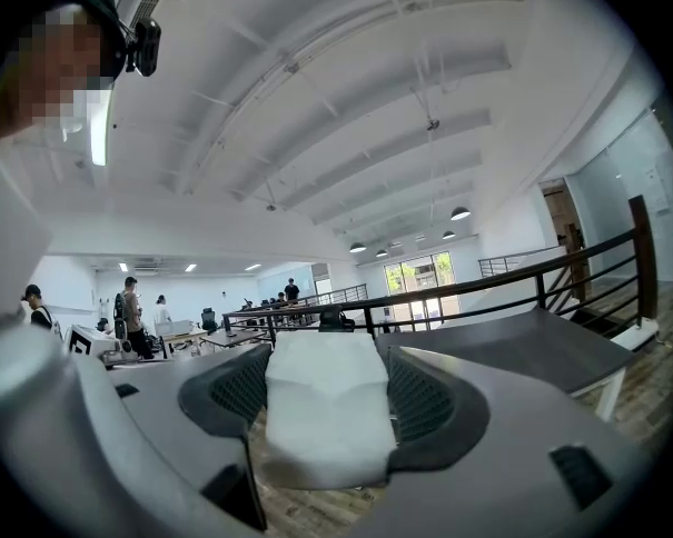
For the log: distance between the surface at (x=485, y=281) and the surface at (x=320, y=120)?

approx. 3.17 meters

Which of the surface at (x=485, y=281) and the surface at (x=299, y=182) is at the greater distance from the camera?

the surface at (x=299, y=182)

From the camera's point of view, how much farther is the surface at (x=442, y=192) than the surface at (x=307, y=190)?

approx. 0.82 meters

Which is the closer of the two, the surface at (x=320, y=120) or the surface at (x=358, y=201)?

the surface at (x=320, y=120)

